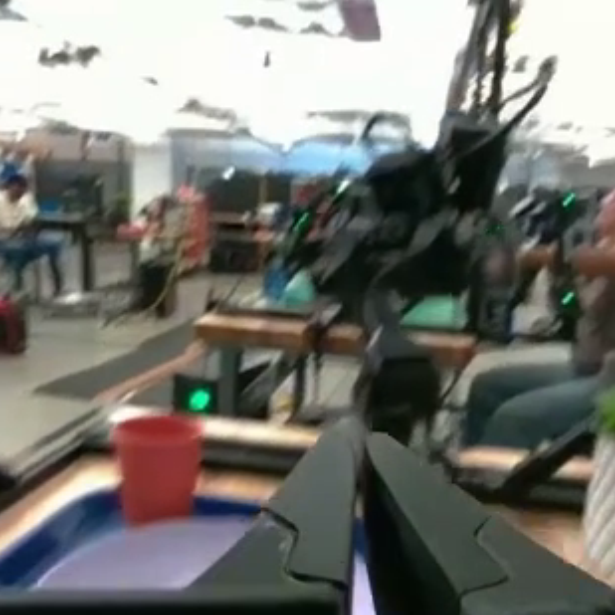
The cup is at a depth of 0.557 m.
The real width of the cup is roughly 0.062 m.
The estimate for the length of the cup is 0.090 m.
